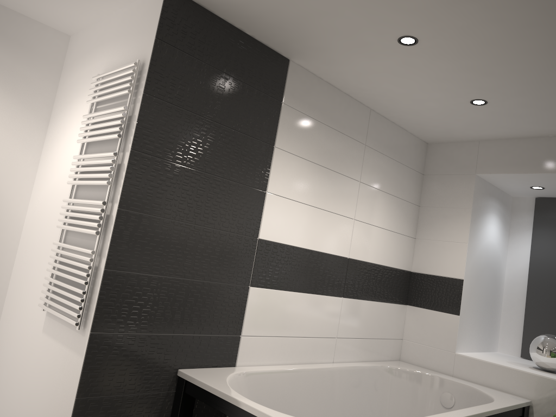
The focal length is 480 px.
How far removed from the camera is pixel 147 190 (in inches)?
90.7

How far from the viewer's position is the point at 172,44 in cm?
239

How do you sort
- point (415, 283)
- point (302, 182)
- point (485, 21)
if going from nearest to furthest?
1. point (485, 21)
2. point (302, 182)
3. point (415, 283)

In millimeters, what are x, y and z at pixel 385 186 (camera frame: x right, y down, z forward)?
(835, -48, 3748)

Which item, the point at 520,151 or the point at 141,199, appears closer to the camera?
the point at 141,199

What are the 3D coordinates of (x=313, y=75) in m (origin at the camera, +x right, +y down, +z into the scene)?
(0.23, -0.76, 3.13)

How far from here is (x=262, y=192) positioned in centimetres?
283

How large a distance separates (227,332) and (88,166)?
45.8 inches

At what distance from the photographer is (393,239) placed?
3.85 metres

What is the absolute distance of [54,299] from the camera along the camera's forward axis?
8.06 ft

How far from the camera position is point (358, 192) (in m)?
3.51

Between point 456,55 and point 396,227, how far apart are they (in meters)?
1.65

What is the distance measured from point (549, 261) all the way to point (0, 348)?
4.14m

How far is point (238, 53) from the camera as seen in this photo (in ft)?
8.81

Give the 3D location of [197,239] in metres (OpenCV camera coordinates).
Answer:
(-0.42, 0.24, 2.51)

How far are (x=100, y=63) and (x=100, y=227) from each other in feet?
3.47

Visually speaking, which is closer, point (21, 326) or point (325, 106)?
point (21, 326)

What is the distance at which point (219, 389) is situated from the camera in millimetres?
2205

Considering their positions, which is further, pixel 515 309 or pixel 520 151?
pixel 515 309

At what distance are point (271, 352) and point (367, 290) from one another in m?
1.02

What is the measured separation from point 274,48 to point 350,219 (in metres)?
1.31

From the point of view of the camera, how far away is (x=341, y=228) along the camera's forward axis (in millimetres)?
3366

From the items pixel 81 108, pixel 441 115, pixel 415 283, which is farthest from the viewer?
pixel 415 283
